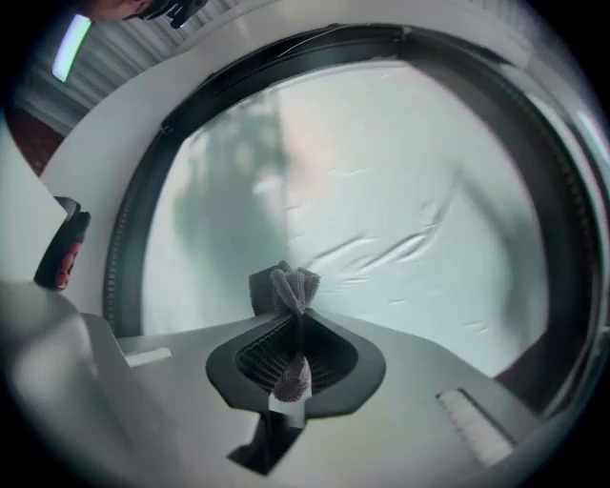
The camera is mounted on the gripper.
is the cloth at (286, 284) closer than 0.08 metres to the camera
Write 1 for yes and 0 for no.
0
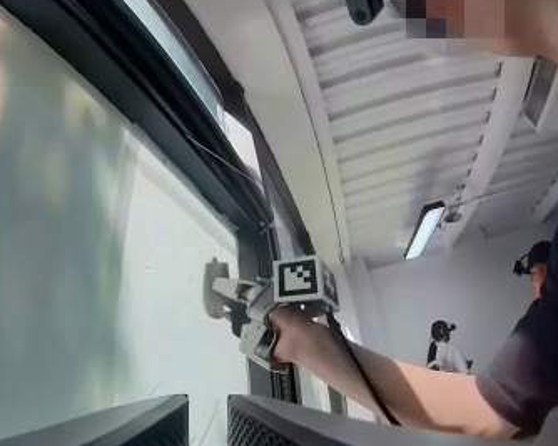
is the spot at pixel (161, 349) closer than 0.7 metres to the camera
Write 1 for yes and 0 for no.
1
